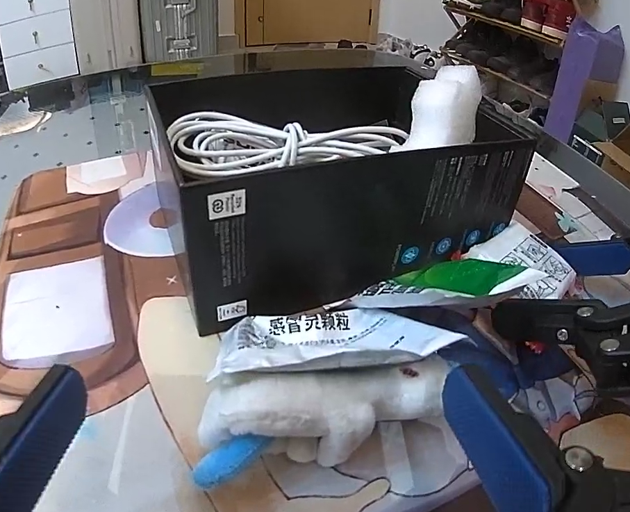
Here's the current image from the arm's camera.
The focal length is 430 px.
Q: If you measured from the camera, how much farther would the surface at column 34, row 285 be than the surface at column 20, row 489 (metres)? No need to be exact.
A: 0.12m
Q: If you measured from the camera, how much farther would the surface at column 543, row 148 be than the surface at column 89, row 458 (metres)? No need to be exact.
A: 0.27m
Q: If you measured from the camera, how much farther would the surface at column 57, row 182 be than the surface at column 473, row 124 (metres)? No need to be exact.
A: 0.06m
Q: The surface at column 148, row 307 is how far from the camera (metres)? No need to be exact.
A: 0.18m
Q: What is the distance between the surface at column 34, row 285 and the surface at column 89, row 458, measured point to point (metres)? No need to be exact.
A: 0.10m
